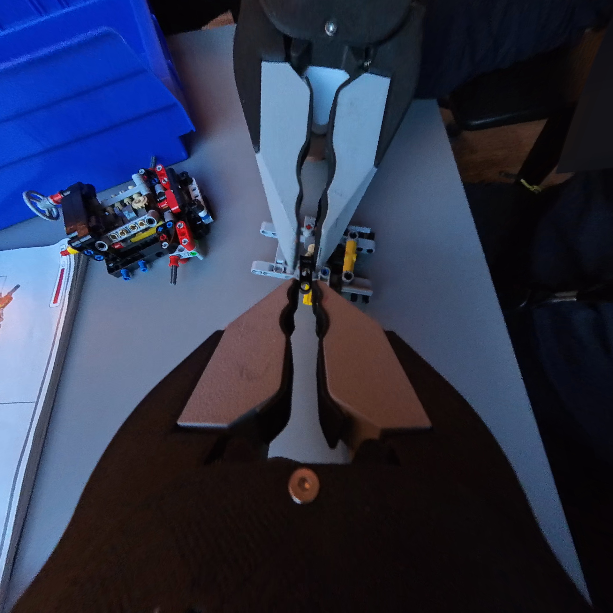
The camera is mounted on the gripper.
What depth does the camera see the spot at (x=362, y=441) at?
2.7 inches
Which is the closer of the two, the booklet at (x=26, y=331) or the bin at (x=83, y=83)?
the bin
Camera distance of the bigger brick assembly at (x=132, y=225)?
7.7 inches
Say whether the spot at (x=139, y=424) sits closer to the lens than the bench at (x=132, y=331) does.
yes
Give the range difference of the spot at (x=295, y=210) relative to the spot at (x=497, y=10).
-3.0 inches
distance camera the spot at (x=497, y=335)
6.9 inches
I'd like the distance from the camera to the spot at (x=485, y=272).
7.5 inches
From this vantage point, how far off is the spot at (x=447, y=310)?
7.2 inches
